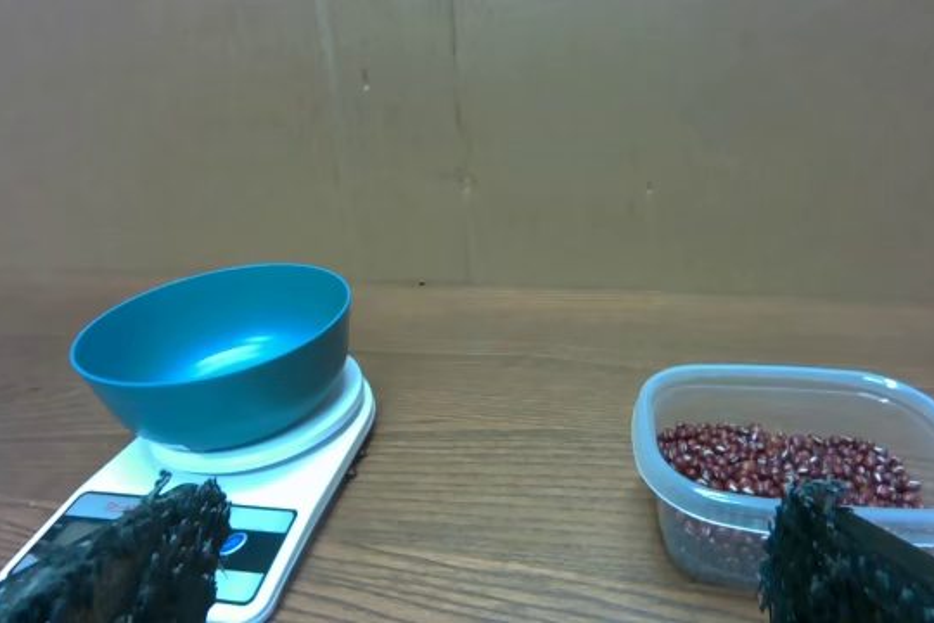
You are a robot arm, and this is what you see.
<question>Tell me the sideways offset of the bowl near (210, 360) relative to the end effector. Round it. Tell me briefly.</question>
<answer>Just about 23cm left.</answer>
<question>Range to the bowl near (210, 360)? Round it. Tell me briefly.</question>
<answer>Around 42cm.</answer>
<question>Relative to my fingertips, how far to the side is the white scale near (284, 475)? Round it. Tell me briefly.</question>
<answer>I'd say 14cm left.</answer>
<question>From the fingertips, how far forward (along the gripper axis) is the white scale near (284, 475)? Round it. Tell me briefly.</question>
<answer>20cm ahead.</answer>
